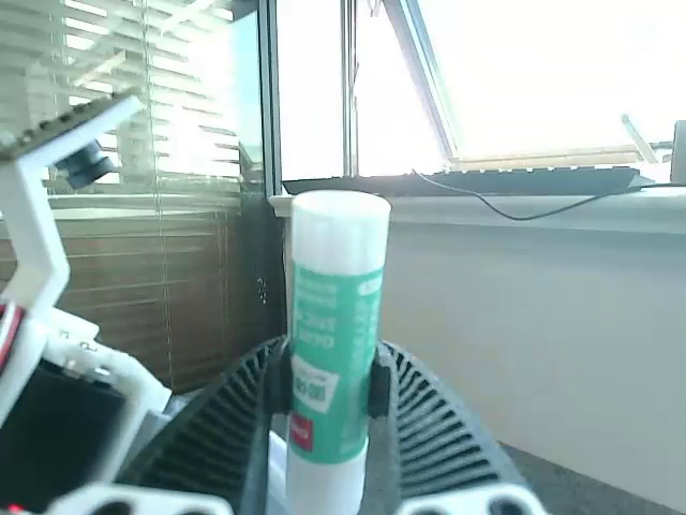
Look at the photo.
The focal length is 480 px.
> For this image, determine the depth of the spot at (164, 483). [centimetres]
Its depth is about 7.9 centimetres.
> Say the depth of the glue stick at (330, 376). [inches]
Maybe 4.5 inches.
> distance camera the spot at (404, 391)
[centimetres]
About 10.5 centimetres from the camera.
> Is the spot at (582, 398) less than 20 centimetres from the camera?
No
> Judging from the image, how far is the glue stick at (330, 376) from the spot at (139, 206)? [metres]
Best guess: 0.678 metres.
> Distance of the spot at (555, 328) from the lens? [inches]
Looks like 19.0 inches.
